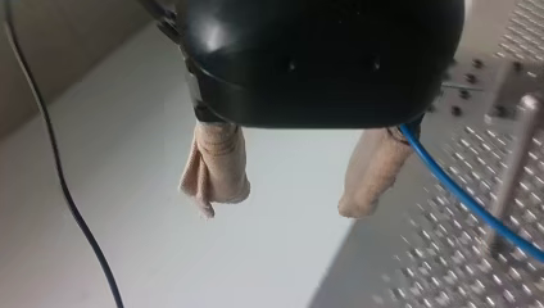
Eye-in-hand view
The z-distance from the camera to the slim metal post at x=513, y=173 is 0.8 feet.
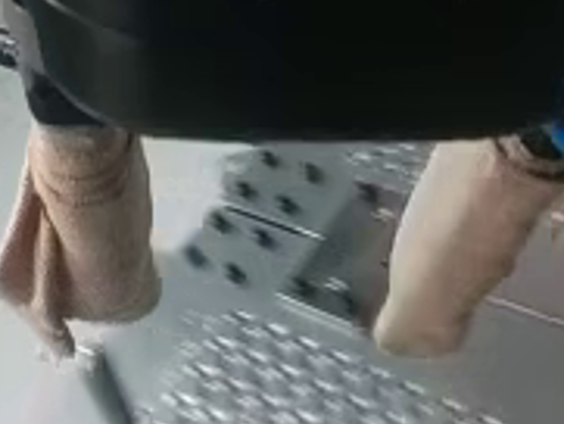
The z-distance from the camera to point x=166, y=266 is 1.8 feet.
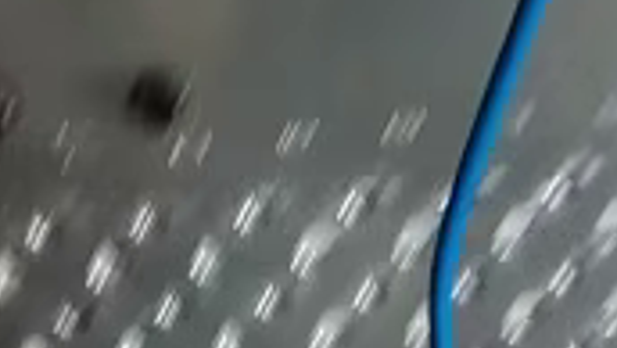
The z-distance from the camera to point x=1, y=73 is 0.7 feet.
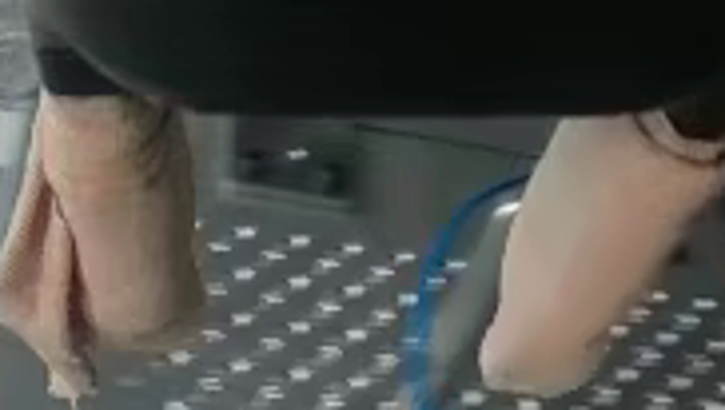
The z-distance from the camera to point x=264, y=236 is 1.4 feet.
